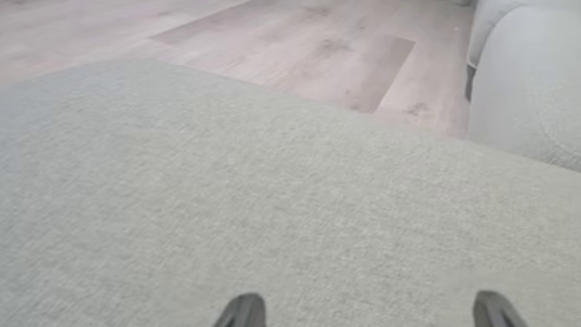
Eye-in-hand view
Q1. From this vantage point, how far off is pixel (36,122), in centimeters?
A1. 35.7 centimeters

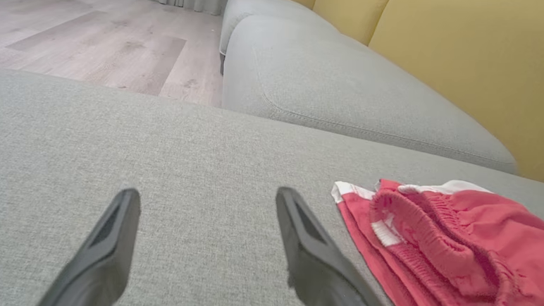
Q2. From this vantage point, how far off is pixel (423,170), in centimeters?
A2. 43.0 centimeters

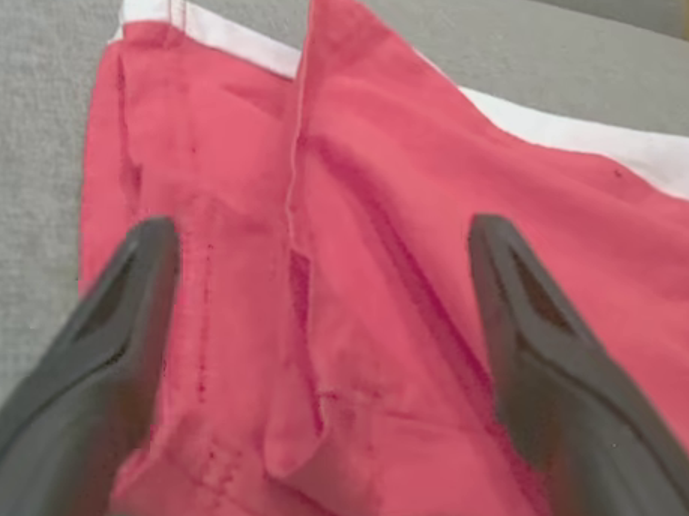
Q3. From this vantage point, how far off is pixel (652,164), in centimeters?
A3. 22.5 centimeters

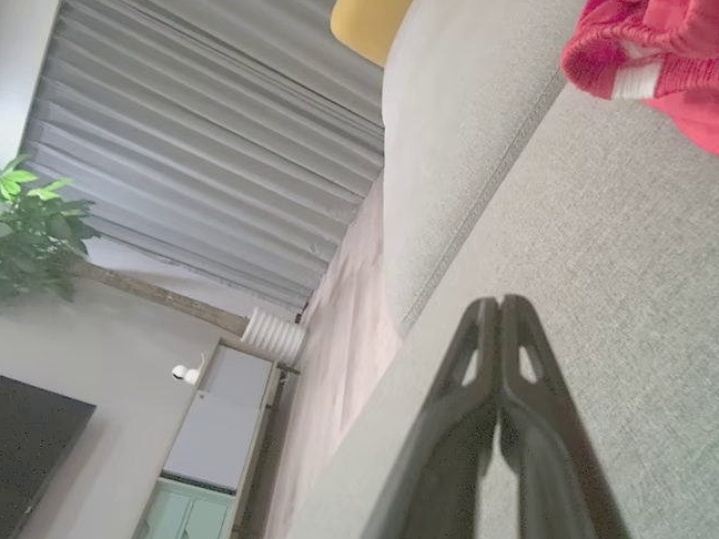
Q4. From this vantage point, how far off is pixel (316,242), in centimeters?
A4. 421.8 centimeters

